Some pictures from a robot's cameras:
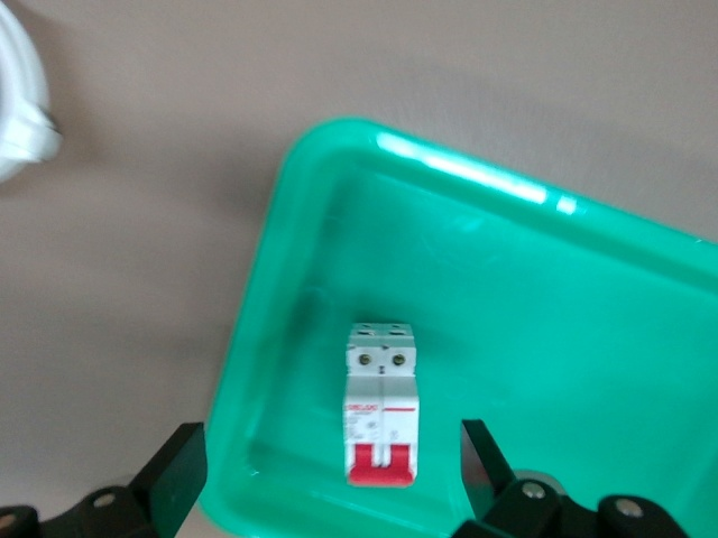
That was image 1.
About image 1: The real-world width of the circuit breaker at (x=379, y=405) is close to 36 millimetres.
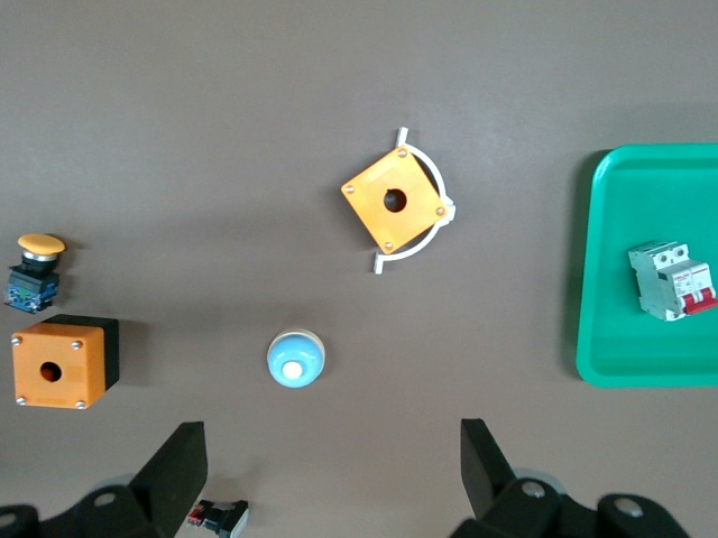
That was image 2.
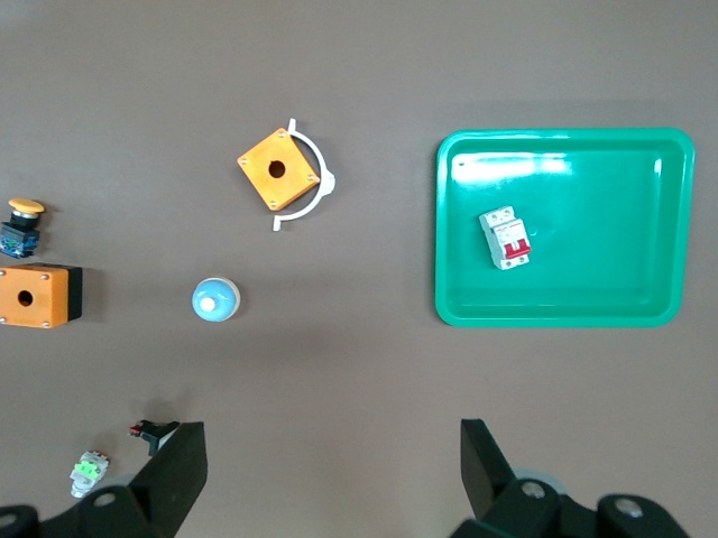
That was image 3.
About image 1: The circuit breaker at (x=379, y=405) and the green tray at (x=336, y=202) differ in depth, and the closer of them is the circuit breaker.
